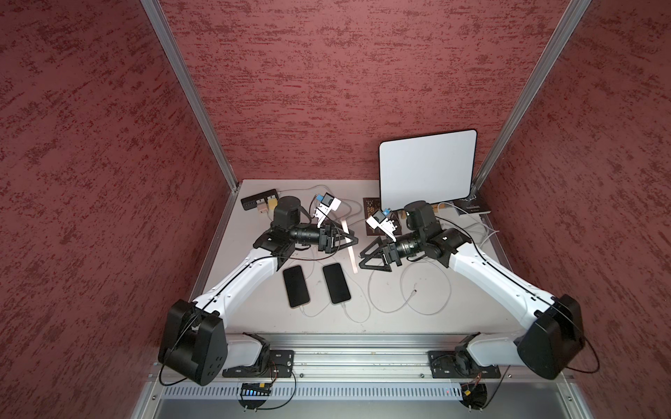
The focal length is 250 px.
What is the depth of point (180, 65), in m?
0.83
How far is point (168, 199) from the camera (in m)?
0.81
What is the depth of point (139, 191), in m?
0.69
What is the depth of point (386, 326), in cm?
84.0
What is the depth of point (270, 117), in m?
1.00
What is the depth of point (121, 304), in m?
0.64
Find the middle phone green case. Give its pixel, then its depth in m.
(336, 280), 0.915 m
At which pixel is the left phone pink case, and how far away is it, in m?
(294, 279), 0.928 m
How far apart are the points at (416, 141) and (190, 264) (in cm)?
95.2
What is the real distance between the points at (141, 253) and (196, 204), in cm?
30.3
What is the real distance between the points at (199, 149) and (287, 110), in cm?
37.6
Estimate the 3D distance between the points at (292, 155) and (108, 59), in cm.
64.6
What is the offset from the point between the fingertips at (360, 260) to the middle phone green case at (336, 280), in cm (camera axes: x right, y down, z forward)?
-7.3, 12.0, 23.3
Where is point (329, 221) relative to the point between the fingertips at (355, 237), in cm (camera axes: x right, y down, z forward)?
-7.3, -4.4, 2.0
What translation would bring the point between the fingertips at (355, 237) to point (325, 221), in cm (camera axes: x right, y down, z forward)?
-8.1, -4.4, 0.7
